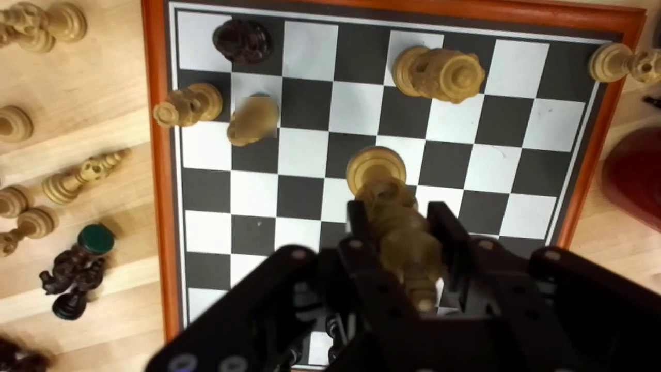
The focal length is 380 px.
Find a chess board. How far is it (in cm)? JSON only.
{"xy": [497, 150], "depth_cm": 31.0}
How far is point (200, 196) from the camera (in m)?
0.33
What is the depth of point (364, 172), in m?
0.22
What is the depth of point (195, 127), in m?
0.31
